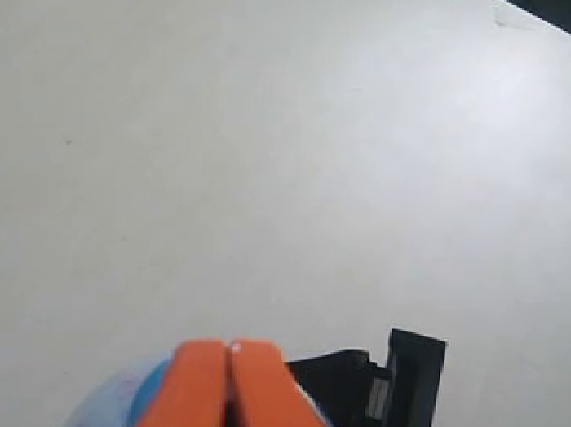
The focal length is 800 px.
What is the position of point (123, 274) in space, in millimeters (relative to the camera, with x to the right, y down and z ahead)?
(-88, 33, 432)

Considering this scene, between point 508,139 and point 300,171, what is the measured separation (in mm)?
160

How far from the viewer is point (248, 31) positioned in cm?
56.8

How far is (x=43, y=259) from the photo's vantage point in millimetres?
425

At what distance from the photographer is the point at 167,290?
43.4 cm

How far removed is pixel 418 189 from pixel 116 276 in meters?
0.205

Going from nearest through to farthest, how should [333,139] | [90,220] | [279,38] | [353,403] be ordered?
[353,403] → [90,220] → [333,139] → [279,38]

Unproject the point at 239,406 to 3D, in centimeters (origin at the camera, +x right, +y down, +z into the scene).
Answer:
(-0.6, 2.3, 9.8)

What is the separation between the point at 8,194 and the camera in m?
0.442

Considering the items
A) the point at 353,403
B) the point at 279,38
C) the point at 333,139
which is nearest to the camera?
the point at 353,403

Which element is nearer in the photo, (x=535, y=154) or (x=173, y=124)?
(x=173, y=124)

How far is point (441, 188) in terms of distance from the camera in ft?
1.734

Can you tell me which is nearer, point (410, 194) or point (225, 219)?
point (225, 219)

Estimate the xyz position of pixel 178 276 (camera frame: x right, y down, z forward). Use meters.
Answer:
(-0.059, 0.035, 0.441)

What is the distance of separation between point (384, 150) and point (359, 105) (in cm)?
4.0

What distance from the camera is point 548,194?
0.550 metres

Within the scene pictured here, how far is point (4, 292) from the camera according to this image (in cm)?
40.8

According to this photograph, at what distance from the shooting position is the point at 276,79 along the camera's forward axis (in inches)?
21.54

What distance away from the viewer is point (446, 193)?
0.528 meters

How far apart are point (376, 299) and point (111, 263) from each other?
0.152 m

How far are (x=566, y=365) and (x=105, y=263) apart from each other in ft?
0.876

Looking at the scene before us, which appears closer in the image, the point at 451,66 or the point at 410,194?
the point at 410,194

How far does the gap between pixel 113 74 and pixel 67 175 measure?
0.289 feet
